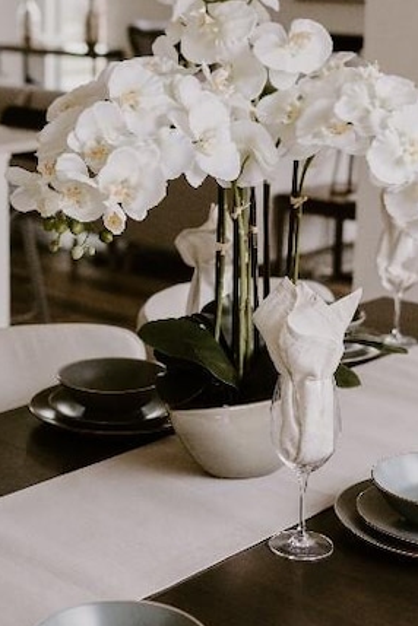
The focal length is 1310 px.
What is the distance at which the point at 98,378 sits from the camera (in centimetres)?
202

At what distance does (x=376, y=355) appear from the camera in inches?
90.5

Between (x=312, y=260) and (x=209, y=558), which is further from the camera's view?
(x=312, y=260)

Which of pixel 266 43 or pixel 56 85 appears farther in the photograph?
pixel 56 85

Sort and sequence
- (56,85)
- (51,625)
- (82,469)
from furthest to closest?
1. (56,85)
2. (82,469)
3. (51,625)

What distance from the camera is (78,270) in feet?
20.8

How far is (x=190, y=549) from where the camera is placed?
154 cm

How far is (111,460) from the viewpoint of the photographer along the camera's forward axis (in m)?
1.81

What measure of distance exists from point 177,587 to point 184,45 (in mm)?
617

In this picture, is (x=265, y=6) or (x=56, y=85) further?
(x=56, y=85)

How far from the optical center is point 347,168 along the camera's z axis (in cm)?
627

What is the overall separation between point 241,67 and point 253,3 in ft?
0.31

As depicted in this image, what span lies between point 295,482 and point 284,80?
0.55 metres

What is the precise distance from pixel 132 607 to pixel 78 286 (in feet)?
15.6

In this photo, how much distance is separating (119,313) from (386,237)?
11.1 feet

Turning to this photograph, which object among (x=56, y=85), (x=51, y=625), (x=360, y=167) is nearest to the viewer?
(x=51, y=625)

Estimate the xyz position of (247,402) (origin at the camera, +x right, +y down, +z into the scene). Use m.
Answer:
(0.05, 0.11, 1.71)

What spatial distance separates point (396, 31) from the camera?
3.68 metres

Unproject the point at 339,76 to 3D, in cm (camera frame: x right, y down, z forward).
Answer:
(15, -28, 155)

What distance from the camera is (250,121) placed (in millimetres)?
1531

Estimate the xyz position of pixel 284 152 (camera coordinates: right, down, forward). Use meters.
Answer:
(0.09, -0.19, 1.57)

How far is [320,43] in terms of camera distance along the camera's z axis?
1.52 metres

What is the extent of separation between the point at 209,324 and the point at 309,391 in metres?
0.35
